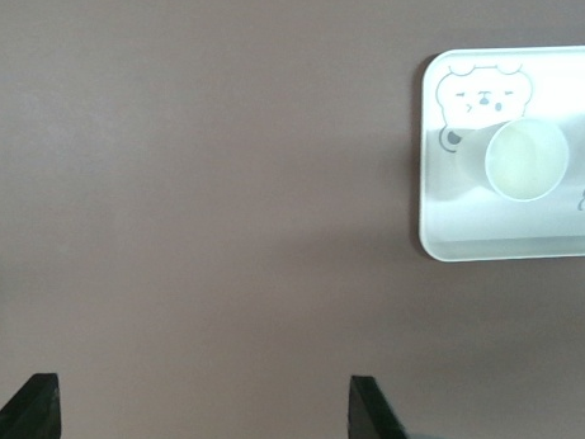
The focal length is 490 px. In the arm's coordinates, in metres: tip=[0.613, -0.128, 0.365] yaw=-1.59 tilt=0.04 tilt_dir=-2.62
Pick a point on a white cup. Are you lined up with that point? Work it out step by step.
White cup: at (517, 159)
Where the gripper would land: (219, 233)
Offset right in the picture ≈ 0.277 m
Offset up in the picture ≈ 0.075 m
Picture right, in the arm's axes = (cos(yaw), sin(yaw)) = (cos(-1.59), sin(-1.59)) = (-0.019, -1.000)
Picture up, in the arm's axes = (-sin(yaw), cos(yaw)) = (1.000, -0.019)
Move = offset right × picture right + offset up × picture up = 0.277 × (-0.019, -1.000) + 0.075 × (1.000, -0.019) = (0.070, -0.278) m
Goal = tip + move = (0.613, -0.128) + (0.070, -0.278) = (0.683, -0.406) m
Length of the move = √(0.070² + (-0.278)²) = 0.287 m
Lined up (within 0.02 m)? 0.287 ≥ 0.02, so no
